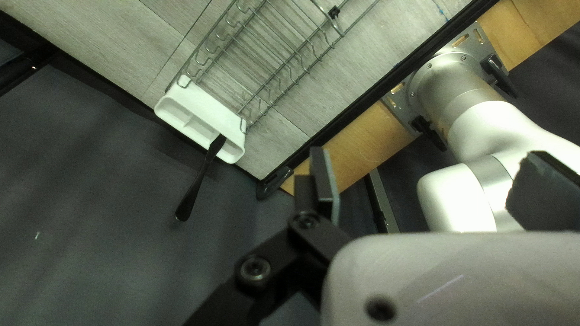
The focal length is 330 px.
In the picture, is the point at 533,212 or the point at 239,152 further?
the point at 239,152

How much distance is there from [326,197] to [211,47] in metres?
0.502

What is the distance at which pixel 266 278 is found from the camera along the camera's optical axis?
0.304ft

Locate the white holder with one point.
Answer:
(197, 118)

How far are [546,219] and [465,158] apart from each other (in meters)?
0.288

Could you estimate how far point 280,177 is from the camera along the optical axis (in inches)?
27.17

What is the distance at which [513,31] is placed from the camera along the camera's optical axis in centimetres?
52.8

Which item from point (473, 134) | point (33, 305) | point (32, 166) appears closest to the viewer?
point (33, 305)

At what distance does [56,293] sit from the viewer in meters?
0.384

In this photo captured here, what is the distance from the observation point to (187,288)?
47.9 centimetres

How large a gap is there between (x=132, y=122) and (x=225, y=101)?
0.627 ft

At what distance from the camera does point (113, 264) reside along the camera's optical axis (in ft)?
1.451

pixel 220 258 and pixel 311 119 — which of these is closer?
pixel 220 258

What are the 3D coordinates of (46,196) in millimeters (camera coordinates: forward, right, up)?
(450, -334, -47)

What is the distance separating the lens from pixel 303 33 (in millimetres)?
532

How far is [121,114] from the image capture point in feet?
2.066

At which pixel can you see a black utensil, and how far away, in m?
(195, 188), 0.487 m

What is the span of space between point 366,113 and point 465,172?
0.288 meters

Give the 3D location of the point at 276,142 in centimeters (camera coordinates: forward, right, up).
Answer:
(66.6, -2.3, 4.2)
